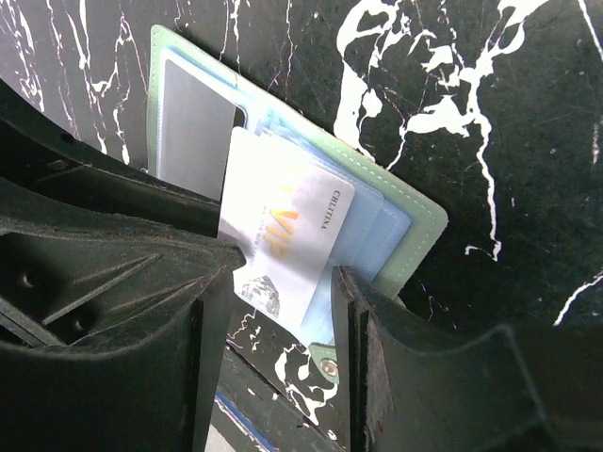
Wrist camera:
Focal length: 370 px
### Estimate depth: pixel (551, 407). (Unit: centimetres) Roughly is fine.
Roughly 3 cm.

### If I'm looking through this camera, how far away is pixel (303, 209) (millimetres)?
It's 143 mm away.

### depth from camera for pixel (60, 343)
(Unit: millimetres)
Around 143 mm.

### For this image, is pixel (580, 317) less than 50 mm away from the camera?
No

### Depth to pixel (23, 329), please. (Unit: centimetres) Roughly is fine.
About 14 cm from the camera.

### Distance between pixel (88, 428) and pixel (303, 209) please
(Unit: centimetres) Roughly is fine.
They're about 10 cm apart.

